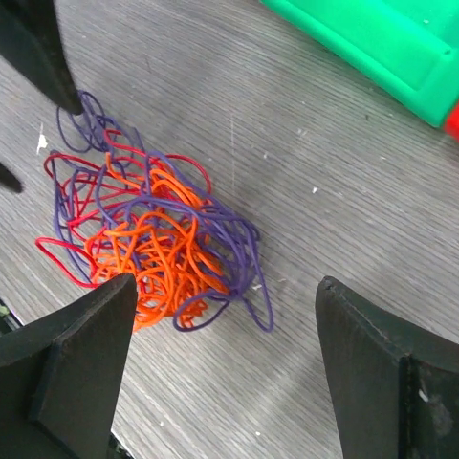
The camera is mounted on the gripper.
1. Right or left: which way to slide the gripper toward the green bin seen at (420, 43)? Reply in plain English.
The green bin seen at (420, 43) is positioned to the gripper's right.
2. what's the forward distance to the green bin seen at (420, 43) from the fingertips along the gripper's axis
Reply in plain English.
Counting only the direction the gripper points, the green bin seen at (420, 43) is ahead of the jaw tips by 8.5 cm.
